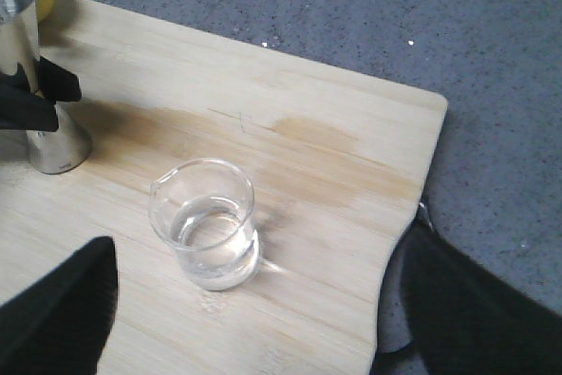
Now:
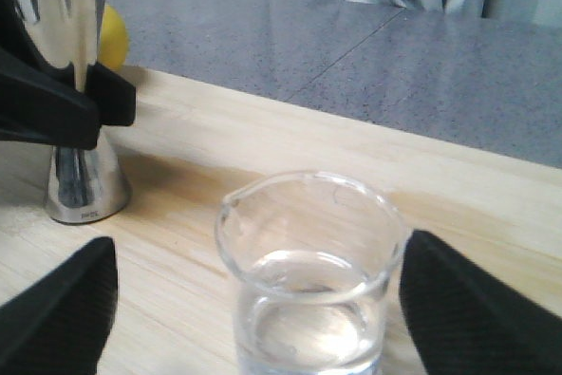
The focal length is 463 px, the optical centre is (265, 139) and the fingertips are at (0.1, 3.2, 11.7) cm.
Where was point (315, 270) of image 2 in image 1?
[211, 204]
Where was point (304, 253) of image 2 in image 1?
[202, 198]
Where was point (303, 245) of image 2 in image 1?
[201, 194]
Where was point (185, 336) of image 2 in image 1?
[146, 245]
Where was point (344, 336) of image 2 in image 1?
[237, 239]
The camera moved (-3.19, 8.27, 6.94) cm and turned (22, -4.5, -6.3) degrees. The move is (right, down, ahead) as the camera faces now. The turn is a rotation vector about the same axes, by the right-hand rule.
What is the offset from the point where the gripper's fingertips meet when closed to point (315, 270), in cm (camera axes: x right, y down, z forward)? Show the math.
Match in image 1: (211, 204)
Lens distortion: small
Without the rotation = (211, 204) rotated by (-22, 4.5, 6.3) degrees = (225, 399)
Disparity in y = 399 - 270 = 129 px
Pixels from centre = 399 - 139 = 260 px
Depth = (focal length * move down - pixels from centre * move ahead) / disparity = (463 * 8.27 - 260 * 6.94) / 129 = (3829.01 - 1804.4) / 129 = 2024.61 / 129 = 15.7 cm
Right of the camera = (x - centre x) * depth / focal length = (315 - 265) * 15.7 / 463 = 1.7 cm
Down from the camera = (y - centre y) * depth / focal length = (270 - 139) * 15.7 / 463 = 4.4 cm
Offset = (right, down, depth) - fingertips = (1.7, 4.4, 15.7) - (0.1, 3.2, 11.7) = (1.6, 1.2, 4.0) cm
Would the fingertips close on that exact spot? no
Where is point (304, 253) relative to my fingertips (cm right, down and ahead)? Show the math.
Match in image 1: (202, 198)
Lens distortion: small
Without the rotation = (202, 198) rotated by (-22, 4.5, 6.3) degrees = (216, 390)
Disparity in y = 390 - 253 = 137 px
Pixels from centre = 390 - 139 = 251 px
Depth = (focal length * move down - pixels from centre * move ahead) / disparity = (463 * 8.27 - 251 * 6.94) / 137 = (3829.01 - 1741.94) / 137 = 2087.07 / 137 = 15.2 cm
Right of the camera = (x - centre x) * depth / focal length = (304 - 265) * 15.2 / 463 = 1.3 cm
Down from the camera = (y - centre y) * depth / focal length = (253 - 139) * 15.2 / 463 = 3.7 cm
Offset = (right, down, depth) - fingertips = (1.3, 3.7, 15.2) - (0.1, 3.2, 11.7) = (1.2, 0.5, 3.5) cm
Would the fingertips close on that exact spot? no
